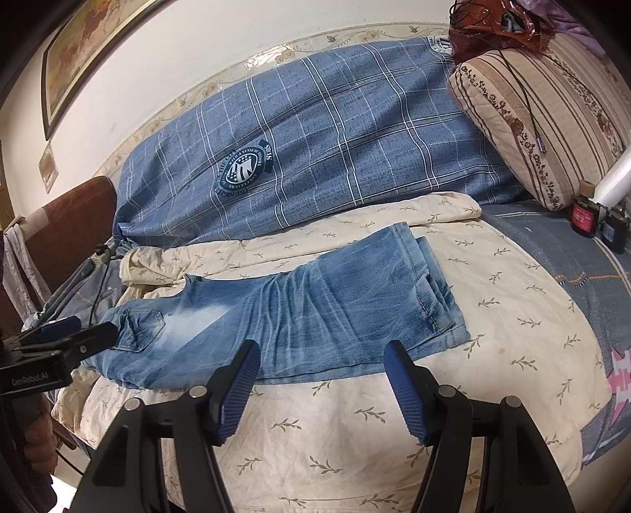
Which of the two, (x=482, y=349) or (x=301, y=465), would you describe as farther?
(x=482, y=349)

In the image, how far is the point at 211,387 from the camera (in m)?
0.077

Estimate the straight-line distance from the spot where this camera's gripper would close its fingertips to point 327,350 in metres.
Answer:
0.084

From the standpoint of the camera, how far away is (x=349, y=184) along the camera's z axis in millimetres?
430

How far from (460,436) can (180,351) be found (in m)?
0.309

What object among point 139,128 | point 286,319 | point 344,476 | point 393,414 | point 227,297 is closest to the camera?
point 344,476

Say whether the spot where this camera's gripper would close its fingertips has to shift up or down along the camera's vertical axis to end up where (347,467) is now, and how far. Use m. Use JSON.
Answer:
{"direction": "down", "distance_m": 0.099}

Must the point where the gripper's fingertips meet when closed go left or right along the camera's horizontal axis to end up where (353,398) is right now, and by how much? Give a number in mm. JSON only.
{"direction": "right", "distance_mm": 26}

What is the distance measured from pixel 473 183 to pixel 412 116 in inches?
7.53

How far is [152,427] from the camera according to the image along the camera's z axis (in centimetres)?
5.6

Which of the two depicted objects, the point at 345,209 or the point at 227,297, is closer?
the point at 227,297

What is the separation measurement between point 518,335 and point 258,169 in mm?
530

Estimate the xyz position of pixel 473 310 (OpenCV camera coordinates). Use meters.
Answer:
(0.147, 0.031, 0.197)

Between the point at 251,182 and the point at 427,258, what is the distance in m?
0.422

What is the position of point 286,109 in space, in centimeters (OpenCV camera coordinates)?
(-7.5, -37.7, 44.5)

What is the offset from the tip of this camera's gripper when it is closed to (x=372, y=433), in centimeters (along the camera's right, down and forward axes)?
(3.8, 7.9, 2.1)

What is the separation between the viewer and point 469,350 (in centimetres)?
17.1

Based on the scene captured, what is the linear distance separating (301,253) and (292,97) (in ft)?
1.198

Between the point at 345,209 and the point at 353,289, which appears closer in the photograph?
the point at 353,289

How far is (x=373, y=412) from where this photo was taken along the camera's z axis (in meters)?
0.164

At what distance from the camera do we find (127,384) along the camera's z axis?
0.260 metres

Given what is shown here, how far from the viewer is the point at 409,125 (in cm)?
41.0

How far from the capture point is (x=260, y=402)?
0.658 ft

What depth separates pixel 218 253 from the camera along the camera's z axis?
533mm

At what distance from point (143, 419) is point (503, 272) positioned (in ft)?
1.053

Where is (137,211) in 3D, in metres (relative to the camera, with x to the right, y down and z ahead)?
(-0.565, -0.207, 0.574)

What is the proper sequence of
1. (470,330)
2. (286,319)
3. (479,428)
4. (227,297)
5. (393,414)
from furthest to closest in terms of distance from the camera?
(227,297) → (286,319) → (470,330) → (393,414) → (479,428)
